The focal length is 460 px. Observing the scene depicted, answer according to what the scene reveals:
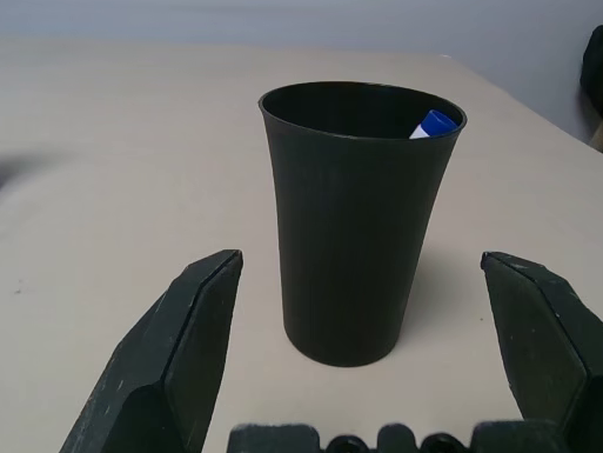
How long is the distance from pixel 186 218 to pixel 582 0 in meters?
1.40

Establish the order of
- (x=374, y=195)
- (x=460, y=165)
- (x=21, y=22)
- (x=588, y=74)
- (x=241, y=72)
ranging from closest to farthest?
1. (x=374, y=195)
2. (x=460, y=165)
3. (x=241, y=72)
4. (x=21, y=22)
5. (x=588, y=74)

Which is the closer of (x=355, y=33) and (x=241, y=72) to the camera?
(x=241, y=72)

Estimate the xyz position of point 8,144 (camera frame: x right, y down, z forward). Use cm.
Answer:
(-28.4, -8.0, 45.4)

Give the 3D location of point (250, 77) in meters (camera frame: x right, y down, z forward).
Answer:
(-0.080, -0.238, 0.743)

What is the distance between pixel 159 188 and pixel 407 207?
0.827ft

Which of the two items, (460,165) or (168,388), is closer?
(168,388)

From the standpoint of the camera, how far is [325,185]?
6.68 inches

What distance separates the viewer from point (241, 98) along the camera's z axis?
0.63m

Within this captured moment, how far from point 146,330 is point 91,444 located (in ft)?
0.08

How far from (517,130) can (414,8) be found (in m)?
0.76

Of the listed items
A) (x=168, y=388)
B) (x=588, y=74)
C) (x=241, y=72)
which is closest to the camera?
(x=168, y=388)

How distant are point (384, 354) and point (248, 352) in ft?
0.21

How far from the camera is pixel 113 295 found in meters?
0.26

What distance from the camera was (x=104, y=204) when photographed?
35.1 cm

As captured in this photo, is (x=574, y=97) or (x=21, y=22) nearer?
(x=21, y=22)

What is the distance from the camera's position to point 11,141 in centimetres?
46.0

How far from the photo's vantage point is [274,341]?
229 millimetres

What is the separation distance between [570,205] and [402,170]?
0.915 feet

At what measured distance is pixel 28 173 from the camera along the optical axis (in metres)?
0.39

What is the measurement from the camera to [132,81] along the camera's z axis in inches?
27.14

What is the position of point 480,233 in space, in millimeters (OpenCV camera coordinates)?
(129, 5, 329)

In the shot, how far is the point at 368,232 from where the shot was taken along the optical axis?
17.9 cm
